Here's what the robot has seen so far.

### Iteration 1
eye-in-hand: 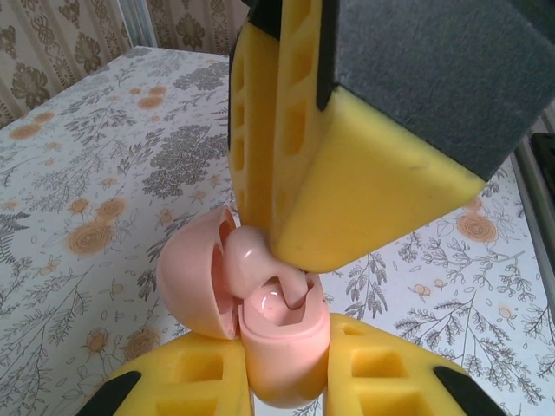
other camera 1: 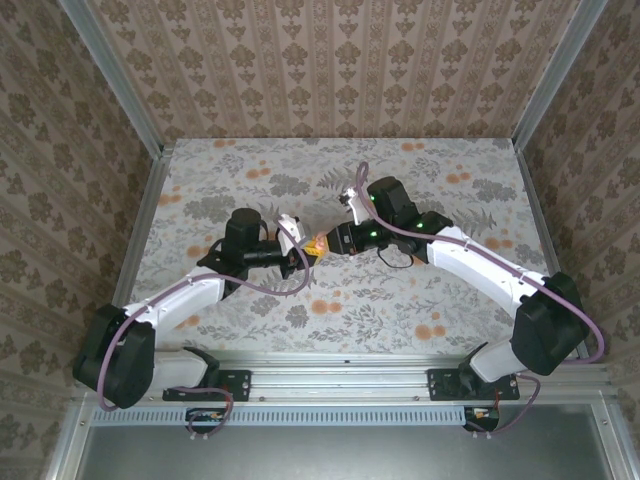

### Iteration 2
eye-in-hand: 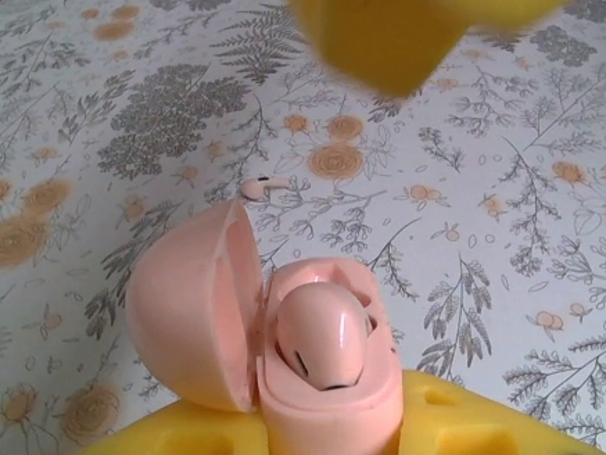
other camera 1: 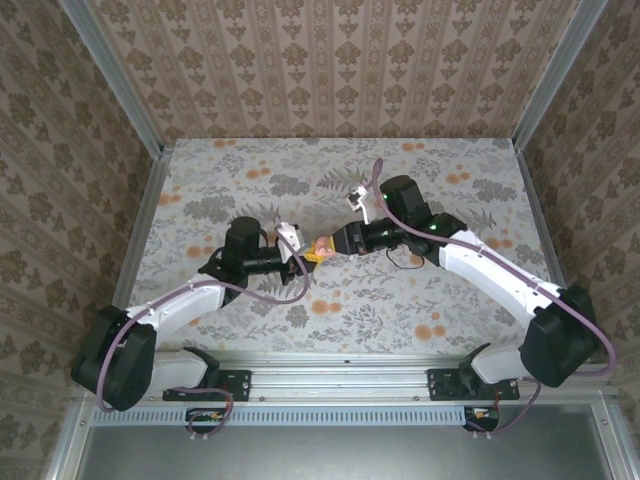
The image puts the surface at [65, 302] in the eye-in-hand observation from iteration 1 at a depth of 29 cm.
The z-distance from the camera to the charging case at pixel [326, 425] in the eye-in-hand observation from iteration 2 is 7 cm.
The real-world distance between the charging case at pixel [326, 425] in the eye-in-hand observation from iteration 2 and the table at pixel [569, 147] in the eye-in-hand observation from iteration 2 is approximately 38 cm.
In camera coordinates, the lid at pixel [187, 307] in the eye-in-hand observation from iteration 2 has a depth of 7 cm.
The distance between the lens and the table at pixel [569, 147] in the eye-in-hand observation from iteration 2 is 38 cm.
